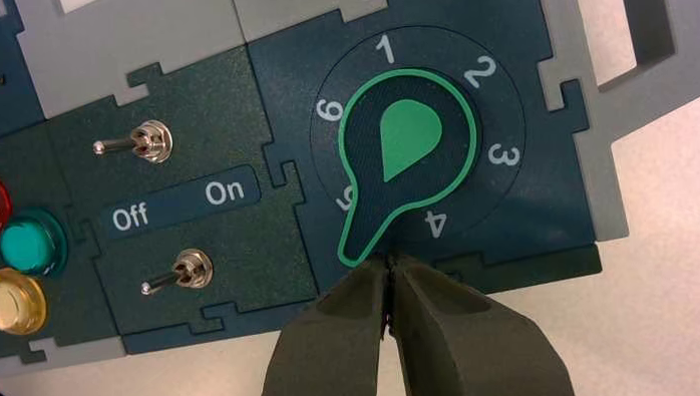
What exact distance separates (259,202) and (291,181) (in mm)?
16

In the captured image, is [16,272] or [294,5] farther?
[16,272]

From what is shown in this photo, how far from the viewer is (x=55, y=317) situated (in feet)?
0.669

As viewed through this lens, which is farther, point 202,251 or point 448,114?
point 202,251

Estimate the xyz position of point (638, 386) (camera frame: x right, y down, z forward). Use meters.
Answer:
(0.157, 0.103, 0.228)

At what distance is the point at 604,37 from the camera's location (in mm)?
195

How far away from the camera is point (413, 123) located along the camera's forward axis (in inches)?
4.97

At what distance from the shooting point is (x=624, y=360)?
0.746ft

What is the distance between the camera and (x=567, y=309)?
230mm

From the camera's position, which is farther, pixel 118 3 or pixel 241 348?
pixel 241 348

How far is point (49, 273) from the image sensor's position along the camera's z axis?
198 millimetres

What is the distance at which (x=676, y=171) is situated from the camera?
0.205 meters

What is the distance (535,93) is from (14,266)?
0.225m

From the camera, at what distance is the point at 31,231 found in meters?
0.189

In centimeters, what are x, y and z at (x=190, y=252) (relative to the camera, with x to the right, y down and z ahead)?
(-6.6, 2.2, 17.8)

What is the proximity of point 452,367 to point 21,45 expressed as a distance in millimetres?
213

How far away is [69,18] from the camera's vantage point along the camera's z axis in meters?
0.175

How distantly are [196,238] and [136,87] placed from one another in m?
0.065

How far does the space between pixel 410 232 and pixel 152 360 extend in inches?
9.50

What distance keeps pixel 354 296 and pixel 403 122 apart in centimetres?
5.6

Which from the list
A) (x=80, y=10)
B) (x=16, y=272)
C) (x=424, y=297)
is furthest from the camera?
(x=16, y=272)

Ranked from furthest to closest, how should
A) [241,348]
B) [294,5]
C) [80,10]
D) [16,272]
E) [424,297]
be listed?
1. [241,348]
2. [16,272]
3. [80,10]
4. [294,5]
5. [424,297]

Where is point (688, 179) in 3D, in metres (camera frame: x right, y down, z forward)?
(0.168, -0.009, 0.205)
